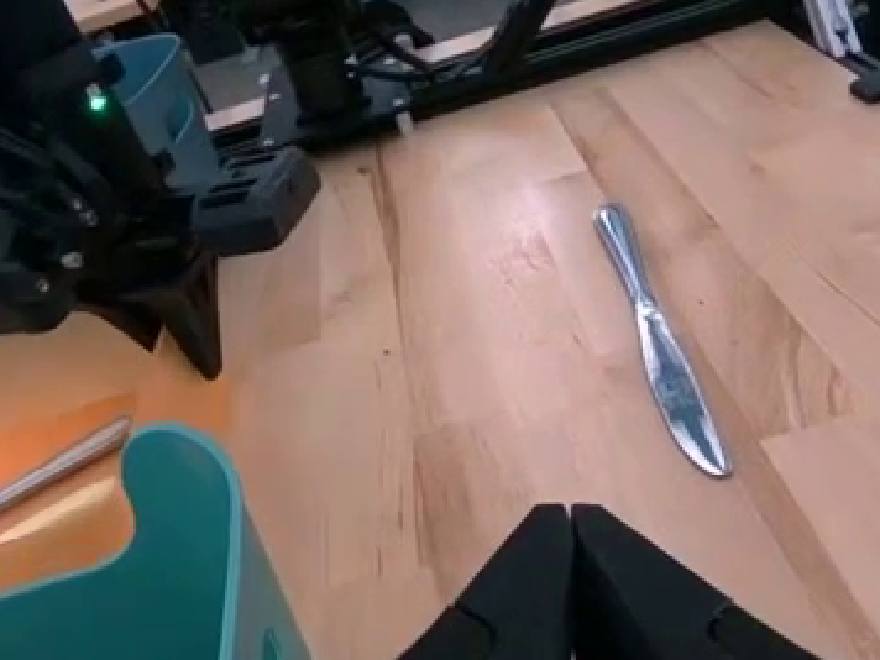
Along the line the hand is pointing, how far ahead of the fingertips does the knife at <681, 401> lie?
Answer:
about 237 mm
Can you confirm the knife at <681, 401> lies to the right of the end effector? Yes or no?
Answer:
yes
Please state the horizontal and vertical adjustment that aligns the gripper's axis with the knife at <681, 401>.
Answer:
right by 70 mm, down by 63 mm
